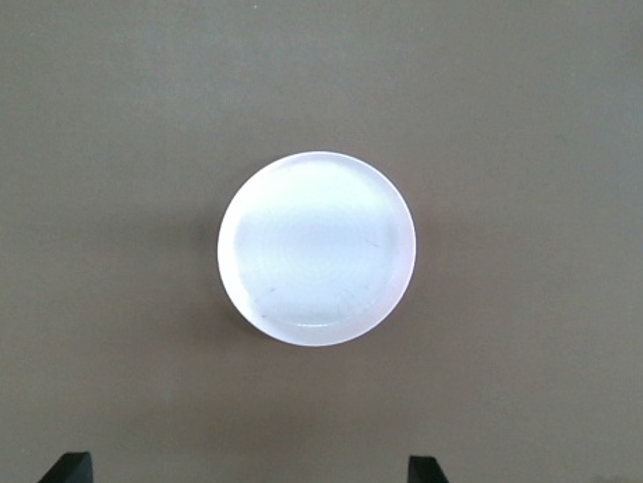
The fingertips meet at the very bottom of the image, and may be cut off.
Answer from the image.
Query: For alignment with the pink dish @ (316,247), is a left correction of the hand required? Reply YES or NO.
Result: NO
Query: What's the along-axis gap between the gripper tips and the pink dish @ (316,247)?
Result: Roughly 359 mm
